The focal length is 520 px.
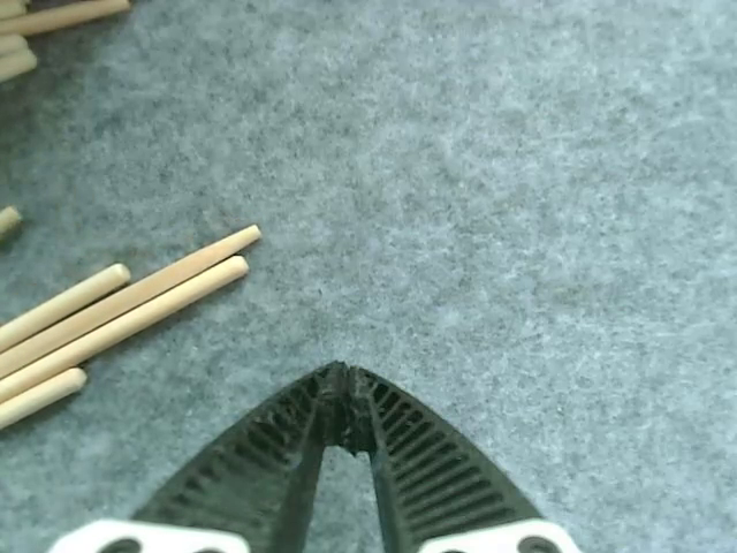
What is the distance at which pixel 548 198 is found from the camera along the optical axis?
145 mm

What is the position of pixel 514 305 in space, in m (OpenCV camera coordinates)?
(0.036, 0.008, 0.141)

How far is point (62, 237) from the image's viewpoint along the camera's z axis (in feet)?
0.474

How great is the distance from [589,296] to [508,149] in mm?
47

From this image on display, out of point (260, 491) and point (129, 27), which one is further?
point (129, 27)

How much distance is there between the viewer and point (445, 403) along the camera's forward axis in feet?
0.450

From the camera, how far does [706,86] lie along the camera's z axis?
0.493ft

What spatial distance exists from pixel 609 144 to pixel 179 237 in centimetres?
12.4

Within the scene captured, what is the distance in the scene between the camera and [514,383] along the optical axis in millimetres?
137

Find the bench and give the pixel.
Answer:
[517,174]

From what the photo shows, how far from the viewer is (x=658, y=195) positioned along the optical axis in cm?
14.5

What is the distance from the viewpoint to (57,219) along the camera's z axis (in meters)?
0.146

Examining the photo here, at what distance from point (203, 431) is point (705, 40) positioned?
0.180 meters

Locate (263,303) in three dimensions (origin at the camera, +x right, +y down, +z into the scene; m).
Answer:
(-0.032, 0.007, 0.141)

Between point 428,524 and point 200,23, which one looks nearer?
point 428,524

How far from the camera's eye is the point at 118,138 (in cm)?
15.0

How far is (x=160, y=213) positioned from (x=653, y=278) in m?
0.137

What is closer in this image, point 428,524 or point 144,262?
point 428,524
